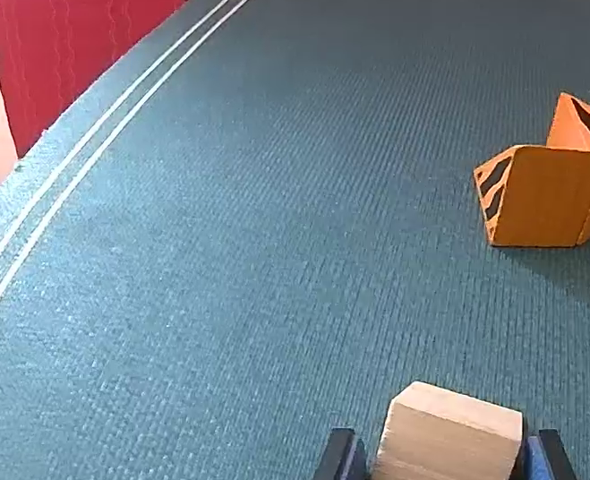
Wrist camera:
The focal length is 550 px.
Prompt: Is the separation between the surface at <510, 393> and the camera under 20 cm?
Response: yes

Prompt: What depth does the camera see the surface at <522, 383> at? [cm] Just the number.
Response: 13.4

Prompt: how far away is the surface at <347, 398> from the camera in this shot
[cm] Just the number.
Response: 13.8

